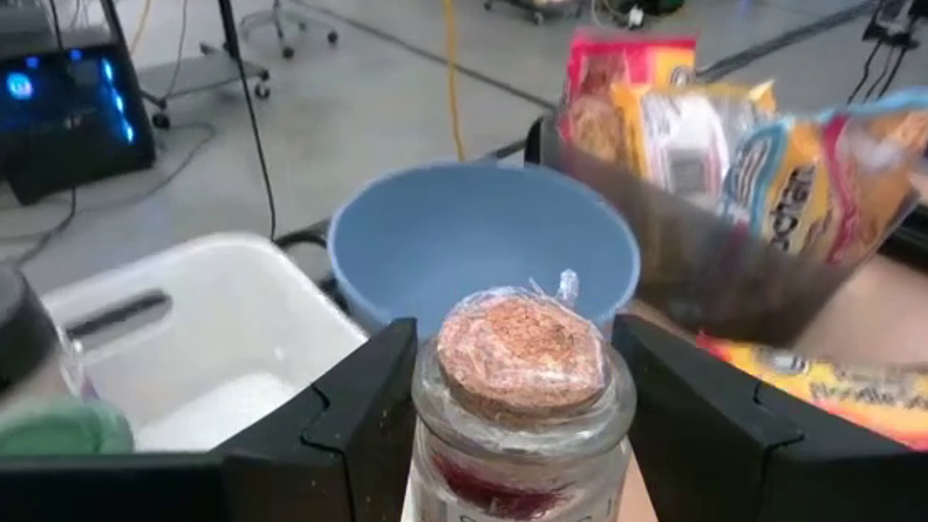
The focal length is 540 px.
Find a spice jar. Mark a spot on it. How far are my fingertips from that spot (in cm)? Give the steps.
Where the fingertips would meet: at (511, 335), depth ≈ 11.0 cm
Spice jar: at (521, 377), depth ≈ 8.7 cm
Forward = object depth − fingertip depth = 8.7 − 11.0 = -2.3 cm
Right of the fingertips ≈ -0.1 cm
Down from the fingertips ≈ 0.3 cm
Straight-line distance = √(forward² + right² + down²) = √((-2.3)² + (-0.1)² + 0.3²) = 2.3 cm
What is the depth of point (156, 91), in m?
2.37
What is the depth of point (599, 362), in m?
0.09
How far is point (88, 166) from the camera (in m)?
1.96
